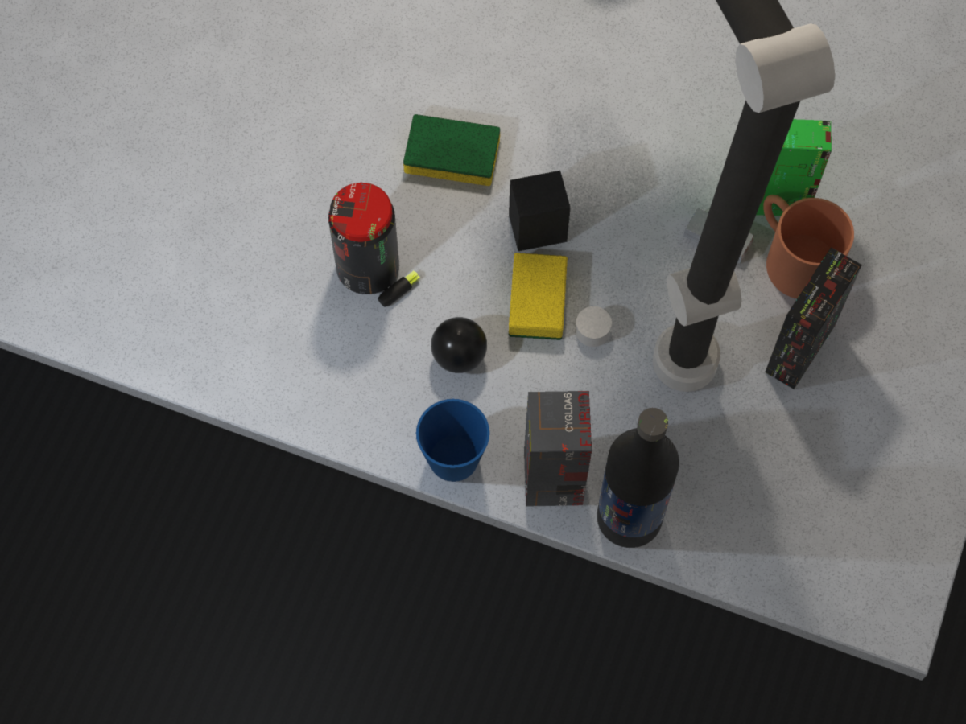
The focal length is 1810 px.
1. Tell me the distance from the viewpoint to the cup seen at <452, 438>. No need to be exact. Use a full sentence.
The cup seen at <452, 438> has a depth from the camera of 7 ft.
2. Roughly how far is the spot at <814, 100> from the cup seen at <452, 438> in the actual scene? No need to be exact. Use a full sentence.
The vector from the spot at <814, 100> to the cup seen at <452, 438> has a length of 2 ft.
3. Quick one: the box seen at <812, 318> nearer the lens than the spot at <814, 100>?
yep
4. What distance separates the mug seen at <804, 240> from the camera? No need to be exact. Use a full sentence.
In this image, the depth of the mug seen at <804, 240> is roughly 7 ft.
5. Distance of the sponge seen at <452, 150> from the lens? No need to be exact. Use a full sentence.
The picture puts the sponge seen at <452, 150> at a depth of 7 ft.
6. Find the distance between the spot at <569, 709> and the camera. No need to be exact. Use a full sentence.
The distance between the lens and the spot at <569, 709> is 9 ft.
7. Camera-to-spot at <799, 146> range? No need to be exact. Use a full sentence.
In camera coordinates, the spot at <799, 146> has a depth of 7 ft.
